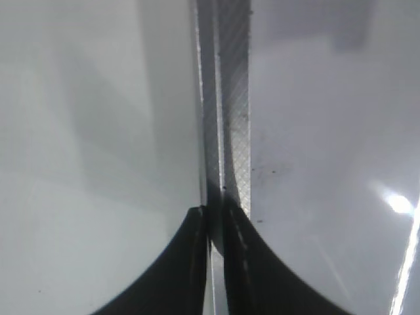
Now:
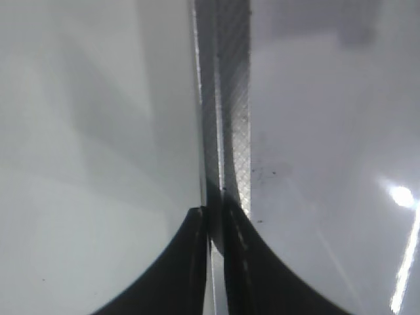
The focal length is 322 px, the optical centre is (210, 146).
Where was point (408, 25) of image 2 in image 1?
[404, 29]
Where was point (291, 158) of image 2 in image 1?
[290, 159]
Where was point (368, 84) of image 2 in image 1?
[365, 86]
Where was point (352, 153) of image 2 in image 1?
[350, 155]
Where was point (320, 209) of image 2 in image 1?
[319, 211]
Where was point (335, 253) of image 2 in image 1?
[334, 255]
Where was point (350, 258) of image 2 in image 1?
[348, 260]
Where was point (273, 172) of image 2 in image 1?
[272, 174]
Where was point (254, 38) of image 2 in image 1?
[254, 40]
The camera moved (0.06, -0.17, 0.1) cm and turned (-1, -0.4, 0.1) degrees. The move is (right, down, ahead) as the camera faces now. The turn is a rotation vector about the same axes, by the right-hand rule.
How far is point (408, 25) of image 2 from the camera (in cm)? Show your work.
Same point in image 1: (404, 29)
Lens distortion: small
With the camera's turn undone = (404, 29) rotated by (1, 0.4, -0.1) degrees = (408, 22)
Shift in y = 22 - 25 = -3 px, too small to triangulate
Depth by eye ≈ 11.0 cm
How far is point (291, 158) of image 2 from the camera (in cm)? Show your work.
Same point in image 1: (290, 159)
Lens distortion: small
With the camera's turn undone = (290, 159) rotated by (1, 0.4, -0.1) degrees = (292, 153)
Shift in y = 153 - 158 = -5 px, too small to triangulate
Depth by eye ≈ 13.1 cm
